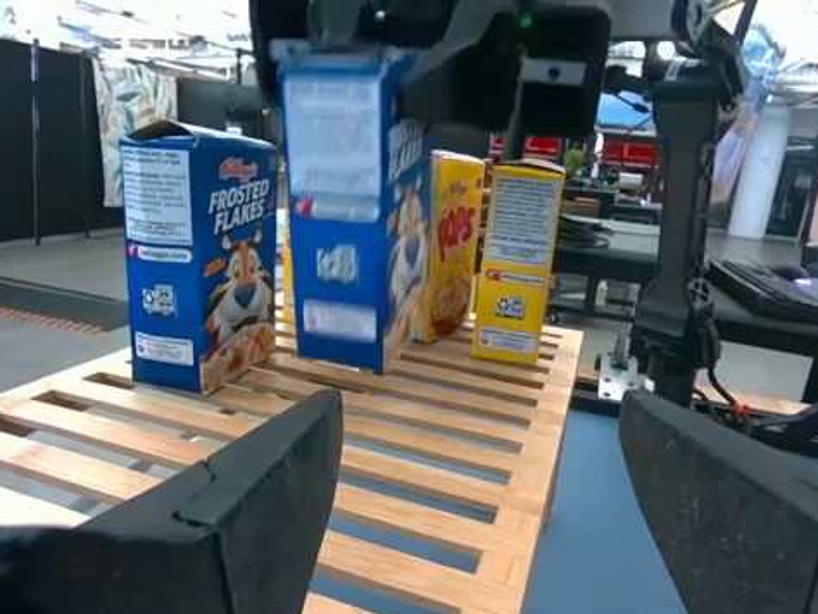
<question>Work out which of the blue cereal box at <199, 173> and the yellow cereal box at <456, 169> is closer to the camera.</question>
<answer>The blue cereal box, it seems.</answer>
